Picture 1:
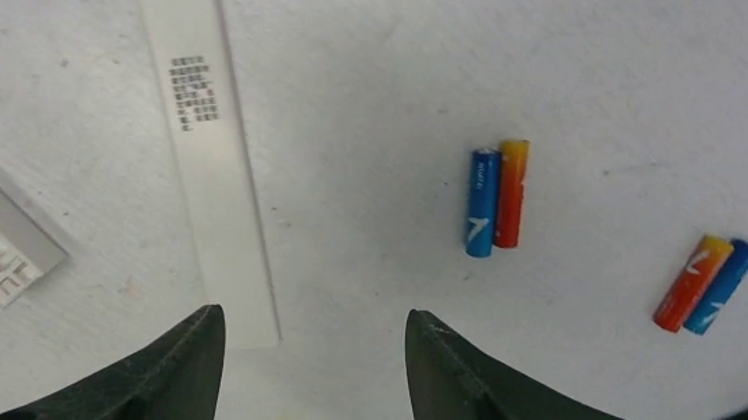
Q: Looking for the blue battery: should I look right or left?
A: Right
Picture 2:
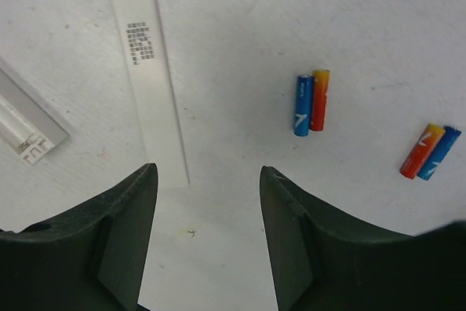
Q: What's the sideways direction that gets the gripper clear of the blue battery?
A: Left
